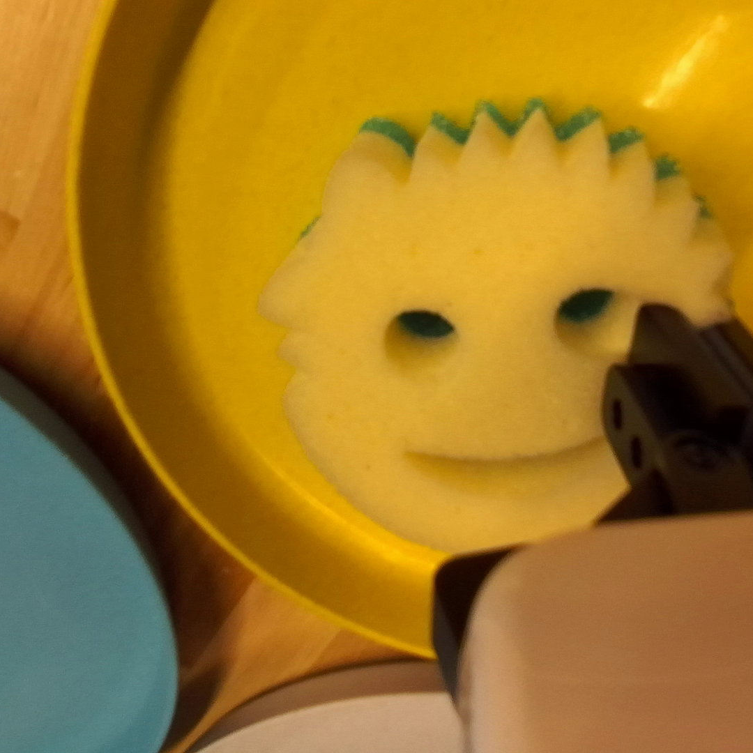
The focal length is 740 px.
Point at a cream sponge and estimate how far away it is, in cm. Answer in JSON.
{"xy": [503, 231], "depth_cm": 14.5}
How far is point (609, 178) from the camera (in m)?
0.14
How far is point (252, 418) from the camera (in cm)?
21.0
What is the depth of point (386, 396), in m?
0.16
